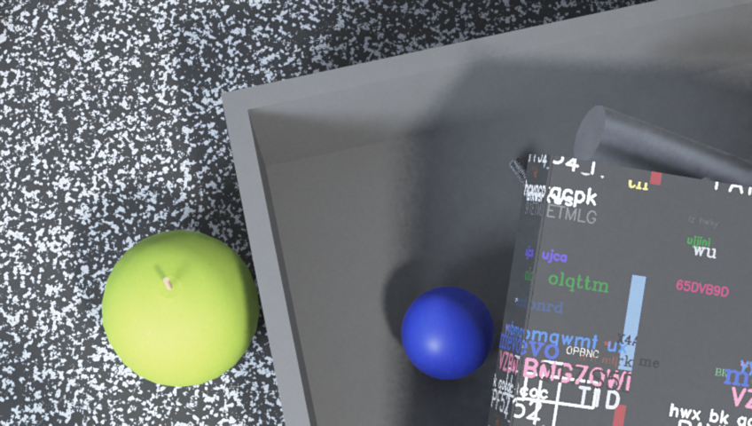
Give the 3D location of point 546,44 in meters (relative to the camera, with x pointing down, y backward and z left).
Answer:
(-0.074, -0.937, -0.075)

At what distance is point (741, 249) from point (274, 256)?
0.20 m

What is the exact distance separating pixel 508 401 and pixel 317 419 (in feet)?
0.49

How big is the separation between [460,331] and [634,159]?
10.6 cm

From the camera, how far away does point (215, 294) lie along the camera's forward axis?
925mm

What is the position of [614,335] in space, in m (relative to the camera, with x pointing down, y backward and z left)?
(0.048, -0.836, -0.093)

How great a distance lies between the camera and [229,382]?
97.3cm

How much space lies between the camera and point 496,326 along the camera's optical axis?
3.187ft

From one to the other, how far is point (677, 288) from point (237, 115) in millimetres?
215

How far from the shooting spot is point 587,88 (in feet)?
3.26

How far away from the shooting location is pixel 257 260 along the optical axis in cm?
91.2

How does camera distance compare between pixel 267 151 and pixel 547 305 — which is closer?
pixel 547 305

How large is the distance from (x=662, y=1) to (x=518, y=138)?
102mm

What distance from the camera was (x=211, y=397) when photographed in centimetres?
97.2

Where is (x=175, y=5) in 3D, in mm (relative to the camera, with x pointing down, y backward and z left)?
(-100, -1037, 97)

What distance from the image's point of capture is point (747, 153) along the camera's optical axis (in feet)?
3.25

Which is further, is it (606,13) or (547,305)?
(606,13)

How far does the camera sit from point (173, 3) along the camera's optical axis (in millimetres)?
1037

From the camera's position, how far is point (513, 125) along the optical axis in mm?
1002

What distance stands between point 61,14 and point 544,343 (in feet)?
1.10
